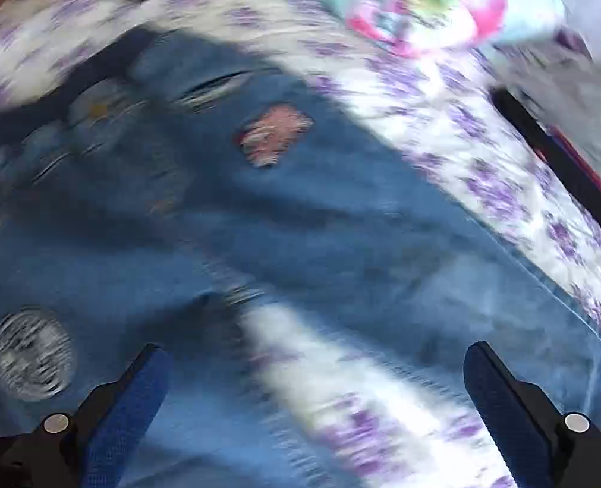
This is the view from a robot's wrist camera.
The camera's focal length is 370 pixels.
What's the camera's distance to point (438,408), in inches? 8.4 inches
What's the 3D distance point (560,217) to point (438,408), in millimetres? 249 millimetres
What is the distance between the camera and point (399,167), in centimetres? 27.3 centimetres
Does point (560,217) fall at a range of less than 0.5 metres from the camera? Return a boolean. True
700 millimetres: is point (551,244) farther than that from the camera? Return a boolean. False
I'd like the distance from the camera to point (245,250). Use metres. 0.226 metres
